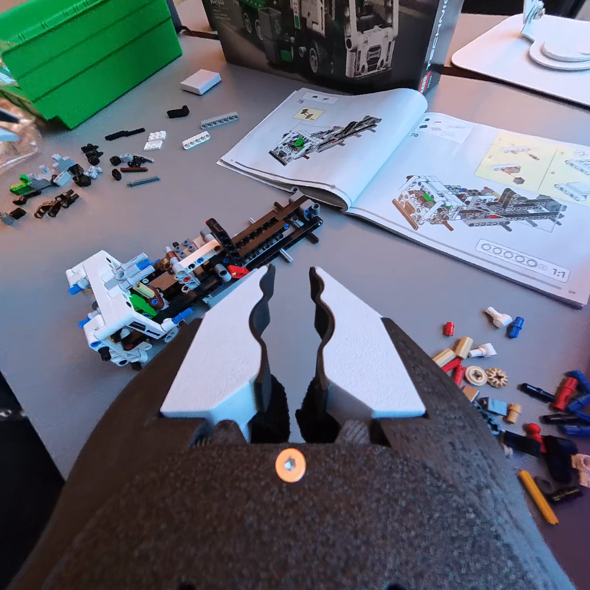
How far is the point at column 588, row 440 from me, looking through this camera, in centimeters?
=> Maybe 14.6 centimeters.
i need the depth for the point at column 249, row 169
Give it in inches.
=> I'd estimate 11.7 inches.
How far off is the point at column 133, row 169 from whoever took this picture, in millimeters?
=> 330 millimeters, roughly.
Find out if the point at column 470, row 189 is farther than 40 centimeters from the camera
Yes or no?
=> No.
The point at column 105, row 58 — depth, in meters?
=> Roughly 0.400 meters.
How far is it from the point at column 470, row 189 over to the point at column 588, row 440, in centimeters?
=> About 20.7 centimeters apart.
